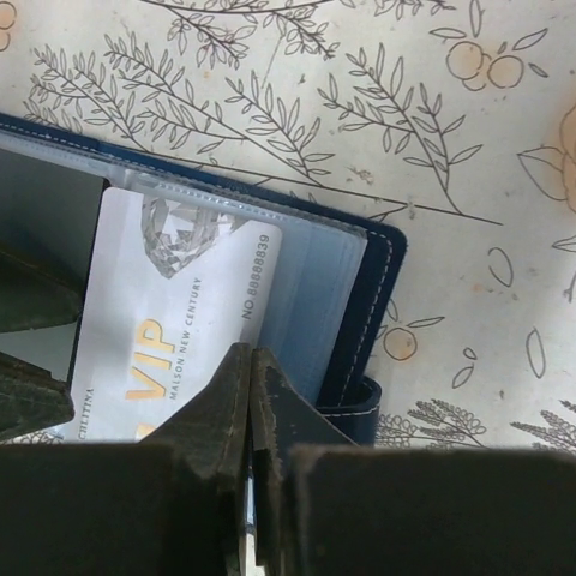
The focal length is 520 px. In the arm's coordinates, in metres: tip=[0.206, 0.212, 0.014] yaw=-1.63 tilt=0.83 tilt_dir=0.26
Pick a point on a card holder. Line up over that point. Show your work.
Card holder: pixel (346, 395)
Spot straight below the gripper: (264, 349)
Offset right in the image ≈ 0.027 m
Offset up in the image ≈ -0.010 m
Image right, in the arm's axes = (cos(yaw), sin(yaw)) = (cos(-1.63), sin(-1.63)) = (-0.059, -0.998)
Image up, in the arm's axes = (-sin(yaw), cos(yaw)) = (0.998, -0.059)
Move = offset right × image right + offset up × image up = 0.027 × (-0.059, -0.998) + (-0.010) × (0.998, -0.059) = (-0.012, -0.026) m
Target = tip + move = (0.206, 0.212) + (-0.012, -0.026) = (0.194, 0.186) m
Length of the move = √((-0.012)² + (-0.026)²) = 0.029 m
Already lined up (within 0.02 m)? 0.029 ≥ 0.02, so no
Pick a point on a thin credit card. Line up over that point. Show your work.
Thin credit card: pixel (184, 258)
Spot straight below the gripper: (264, 349)
Offset right in the image ≈ -0.020 m
Offset up in the image ≈ 0.029 m
Image right, in the arm's axes = (cos(yaw), sin(yaw)) = (cos(-1.63), sin(-1.63)) = (-0.059, -0.998)
Image up, in the arm's axes = (-sin(yaw), cos(yaw)) = (0.998, -0.059)
Move = offset right × image right + offset up × image up = -0.020 × (-0.059, -0.998) + 0.029 × (0.998, -0.059) = (0.030, 0.018) m
Target = tip + move = (0.206, 0.212) + (0.030, 0.018) = (0.236, 0.230) m
Length of the move = √(0.030² + 0.018²) = 0.035 m
Already lined up (within 0.02 m)? 0.035 ≥ 0.02, so no
